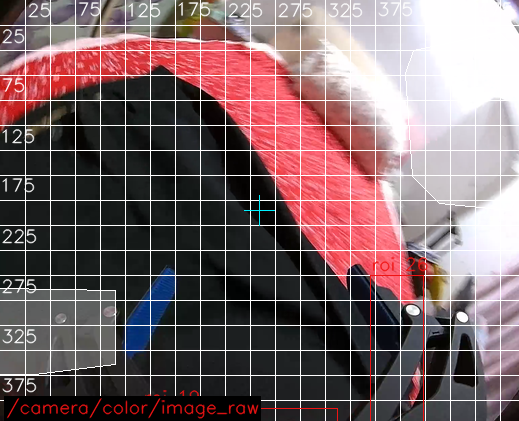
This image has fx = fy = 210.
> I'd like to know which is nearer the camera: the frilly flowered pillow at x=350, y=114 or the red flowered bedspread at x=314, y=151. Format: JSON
{"answer": "red flowered bedspread"}
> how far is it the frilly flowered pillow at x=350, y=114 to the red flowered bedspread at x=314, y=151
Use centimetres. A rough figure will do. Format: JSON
{"answer_cm": 44}
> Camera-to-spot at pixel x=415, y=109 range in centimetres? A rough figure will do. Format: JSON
{"answer_cm": 124}
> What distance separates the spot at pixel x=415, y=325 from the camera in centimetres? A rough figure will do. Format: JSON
{"answer_cm": 5}
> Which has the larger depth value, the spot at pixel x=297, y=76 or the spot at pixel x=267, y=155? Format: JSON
{"answer": "spot at pixel x=297, y=76"}
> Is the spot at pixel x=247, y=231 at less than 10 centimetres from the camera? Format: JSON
{"answer": false}
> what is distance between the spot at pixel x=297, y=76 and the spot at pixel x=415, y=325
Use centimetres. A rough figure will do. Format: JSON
{"answer_cm": 108}
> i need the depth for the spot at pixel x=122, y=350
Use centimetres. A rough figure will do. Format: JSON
{"answer_cm": 4}
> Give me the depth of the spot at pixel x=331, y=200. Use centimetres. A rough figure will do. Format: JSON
{"answer_cm": 51}
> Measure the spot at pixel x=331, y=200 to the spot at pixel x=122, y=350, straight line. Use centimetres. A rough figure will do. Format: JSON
{"answer_cm": 52}
